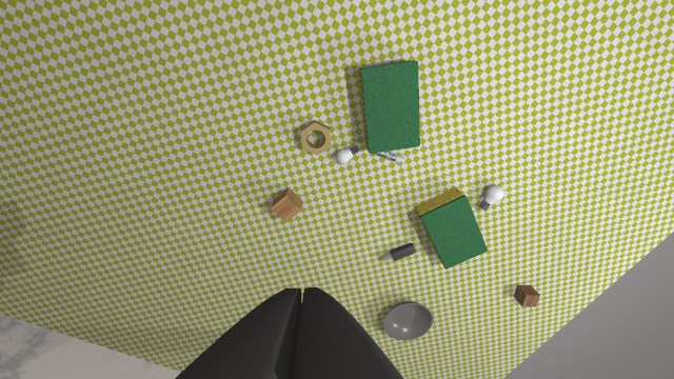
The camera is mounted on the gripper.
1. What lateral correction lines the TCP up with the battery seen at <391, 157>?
100 millimetres to the right
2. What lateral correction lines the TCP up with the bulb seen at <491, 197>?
250 millimetres to the right
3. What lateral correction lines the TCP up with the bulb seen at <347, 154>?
37 millimetres to the right
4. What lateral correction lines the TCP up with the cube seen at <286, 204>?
47 millimetres to the left
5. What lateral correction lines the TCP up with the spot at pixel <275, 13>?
49 millimetres to the left
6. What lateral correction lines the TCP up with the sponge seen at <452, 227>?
193 millimetres to the right
